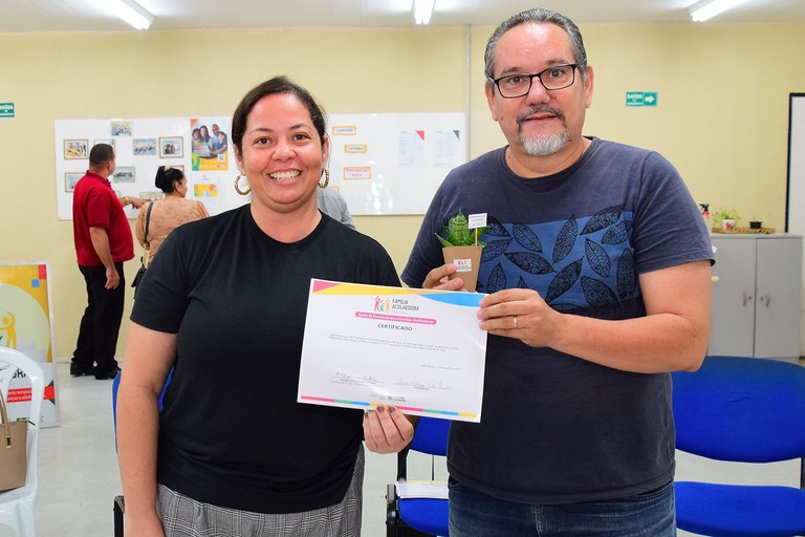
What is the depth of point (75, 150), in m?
6.363
